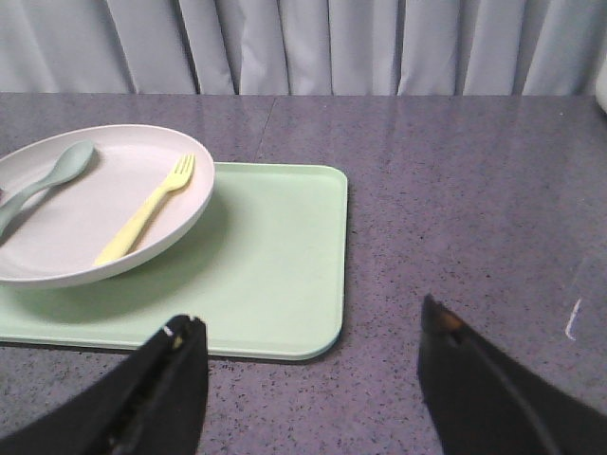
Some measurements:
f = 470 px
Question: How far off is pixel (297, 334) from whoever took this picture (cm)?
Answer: I'd say 35.2 cm.

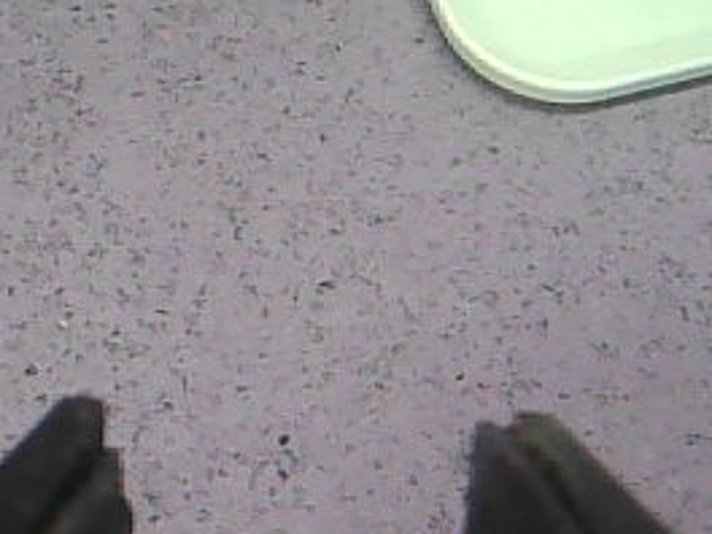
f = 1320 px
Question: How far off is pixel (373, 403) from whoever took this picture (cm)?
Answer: I'd say 30.9 cm.

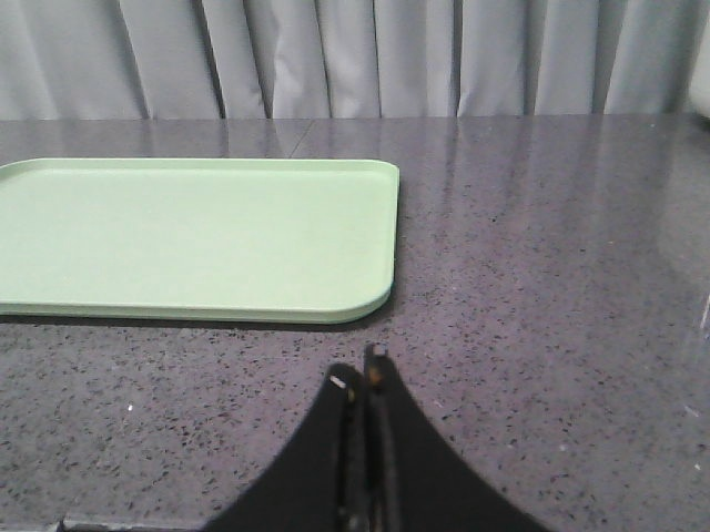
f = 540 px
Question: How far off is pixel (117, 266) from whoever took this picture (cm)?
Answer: I'd say 35.0 cm.

